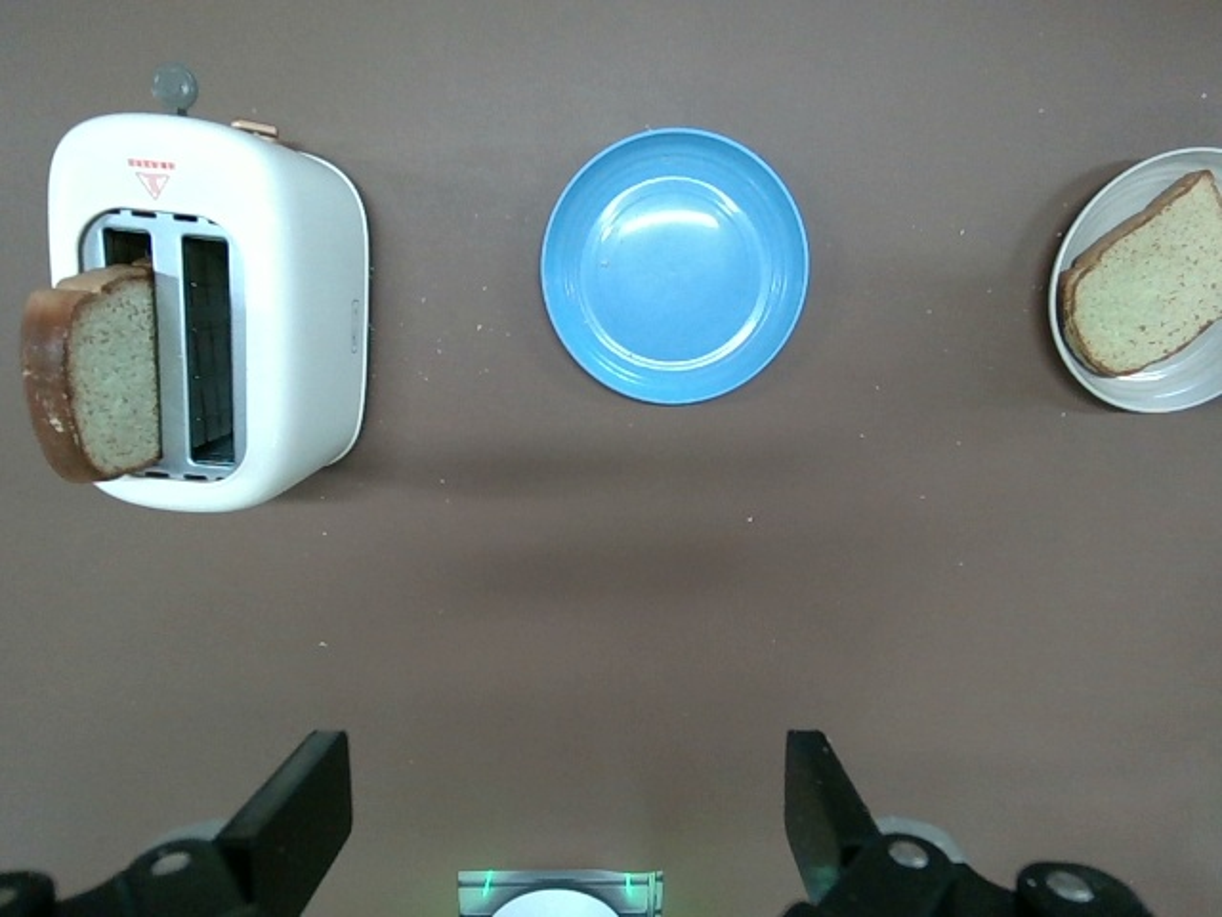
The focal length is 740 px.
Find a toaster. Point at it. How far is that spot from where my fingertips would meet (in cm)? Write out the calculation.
Where the fingertips would meet: pixel (571, 746), depth ≈ 16.4 cm
Toaster: pixel (252, 228), depth ≈ 40.1 cm
Ahead = object depth - fingertip depth = 40.1 - 16.4 = 23.7 cm
Right of the fingertips ≈ -18.8 cm
Down from the fingertips ≈ -19.2 cm
Distance = √(ahead² + right² + down²) = √(23.7² + (-18.8)² + (-19.2)²) = 35.8 cm
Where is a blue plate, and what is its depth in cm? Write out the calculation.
Location: (676, 258)
Edges: (579, 361), (770, 171)
Size in pixels = √((770 - 579)² + (361 - 171)²) = 269 px
Physical size ≈ 19.5 cm
Distance from the camera = focal length · physical size / size in pixels = 740 · 19.5 / 269 = 53.6 cm
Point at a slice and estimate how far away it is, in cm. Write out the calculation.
Location: (86, 329)
Edges: (86, 273), (95, 479)
Size in pixels = √((95 - 86)² + (479 - 273)²) = 206 px
Physical size ≈ 10.3 cm
Distance from the camera = focal length · physical size / size in pixels = 740 · 10.3 / 206 = 37.0 cm
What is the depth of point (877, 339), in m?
0.589
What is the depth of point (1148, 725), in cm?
68.7
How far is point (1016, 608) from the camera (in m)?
0.652
